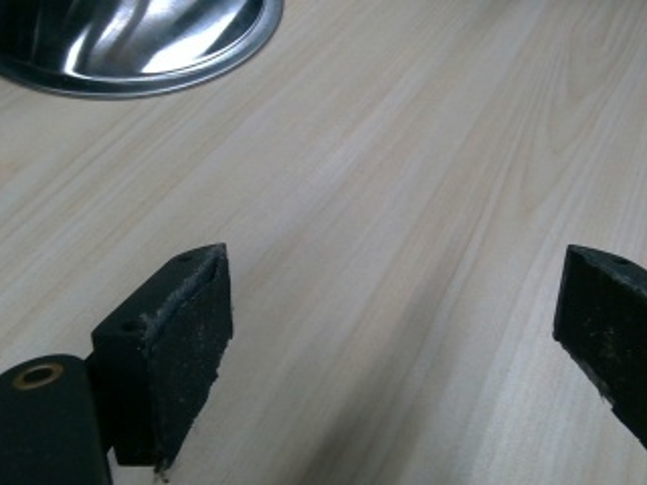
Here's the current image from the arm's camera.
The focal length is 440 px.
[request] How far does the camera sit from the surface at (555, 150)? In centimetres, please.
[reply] 19.4 centimetres.
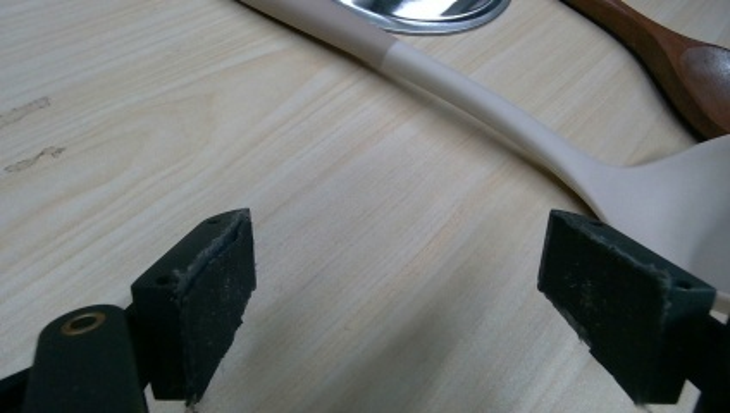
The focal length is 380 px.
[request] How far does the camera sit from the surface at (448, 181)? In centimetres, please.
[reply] 15.3 centimetres.
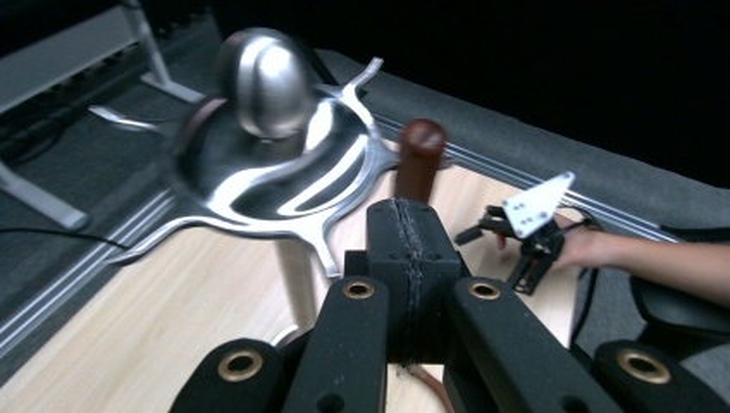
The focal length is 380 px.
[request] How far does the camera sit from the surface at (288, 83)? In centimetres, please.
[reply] 12.1 centimetres.
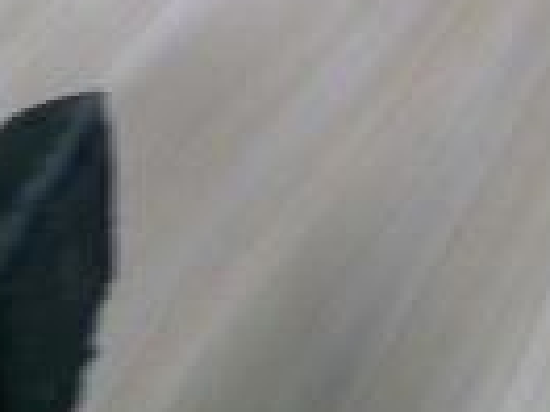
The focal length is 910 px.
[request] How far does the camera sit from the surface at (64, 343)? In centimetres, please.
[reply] 8.5 centimetres.
